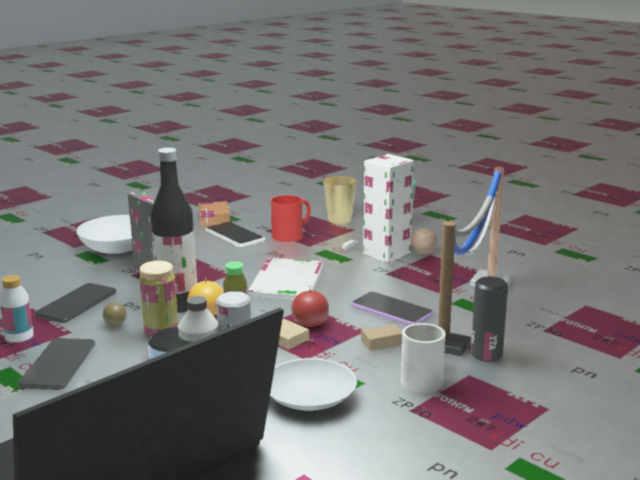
Tell me whether the phone at (x=235, y=234) is closer to the camera than pixel (x=101, y=368).
=> No.
Can you tell me whether pixel (x=361, y=209) or the box at (x=381, y=337) is closer to the camera?
=> The box at (x=381, y=337).
Would you say the cup at (x=339, y=198) is behind the bottle at (x=174, y=229), depth-wise, from the camera's view?
=> Yes.
How much further from the lens than pixel (x=452, y=220) is pixel (x=633, y=85) in m?
=> Roughly 1.56 m.
Of pixel (x=211, y=304) and pixel (x=211, y=324), which one is farther from the camera?
=> Pixel (x=211, y=304).
Camera-to-pixel (x=458, y=350) range in m?
=> Roughly 1.45 m.
